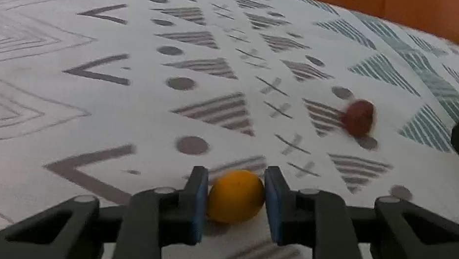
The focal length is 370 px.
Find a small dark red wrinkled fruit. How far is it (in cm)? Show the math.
Position in the image: (359, 117)
Endpoints: (348, 132), (371, 103)
Size in pixels = sqrt((371 - 348)^2 + (132 - 103)^2) = 37 px
Real size: about 2.6 cm
Depth = focal length * real size / size in pixels = 370 * 2.6 / 37 = 26.0 cm
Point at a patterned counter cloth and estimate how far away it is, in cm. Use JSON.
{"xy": [20, 80], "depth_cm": 19.2}
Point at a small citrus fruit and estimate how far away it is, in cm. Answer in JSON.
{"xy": [235, 197], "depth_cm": 13.4}
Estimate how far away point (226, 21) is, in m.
0.334
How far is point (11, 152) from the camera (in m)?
0.149
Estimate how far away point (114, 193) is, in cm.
15.2
